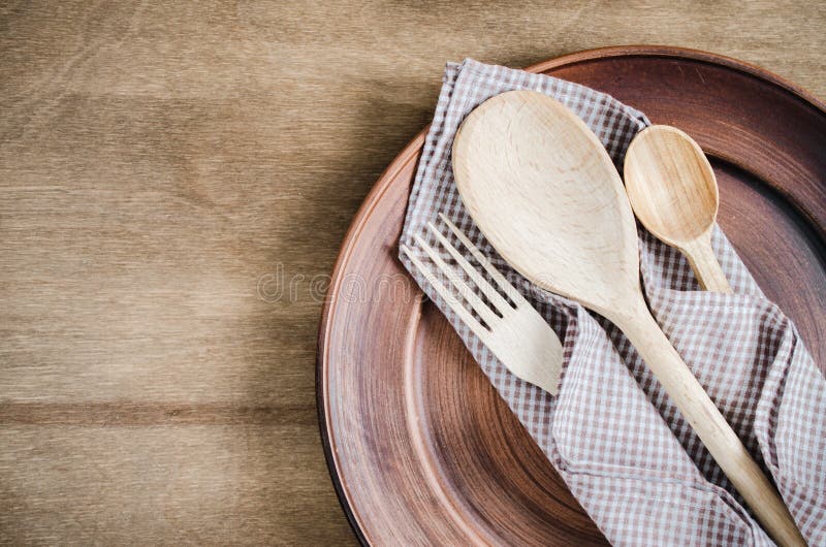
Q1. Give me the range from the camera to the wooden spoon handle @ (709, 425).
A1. 253 mm

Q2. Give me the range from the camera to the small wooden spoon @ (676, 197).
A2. 270 mm

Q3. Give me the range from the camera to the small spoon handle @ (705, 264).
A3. 264 mm

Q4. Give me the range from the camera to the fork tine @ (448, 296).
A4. 271 mm

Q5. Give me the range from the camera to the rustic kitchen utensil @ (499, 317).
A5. 271 mm

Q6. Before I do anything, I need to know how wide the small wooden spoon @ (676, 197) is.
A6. 35 mm

